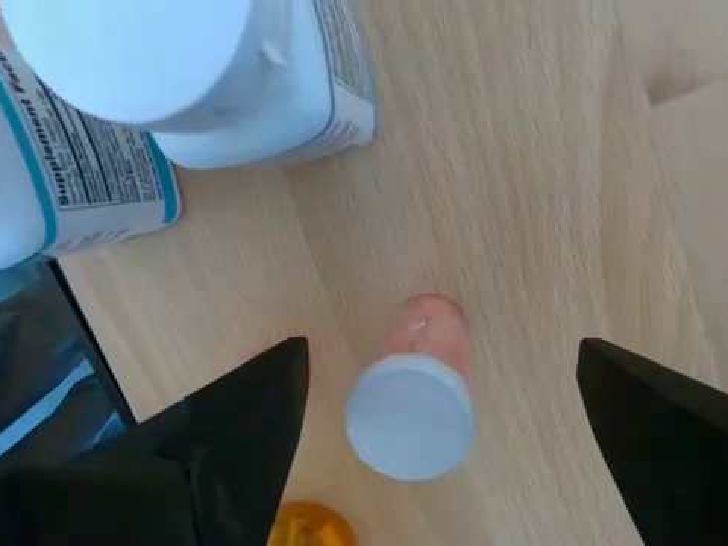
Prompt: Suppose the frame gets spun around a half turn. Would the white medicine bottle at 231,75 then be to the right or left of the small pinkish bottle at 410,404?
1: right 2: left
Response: 1

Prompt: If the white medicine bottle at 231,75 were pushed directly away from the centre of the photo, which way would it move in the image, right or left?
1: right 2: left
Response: 2

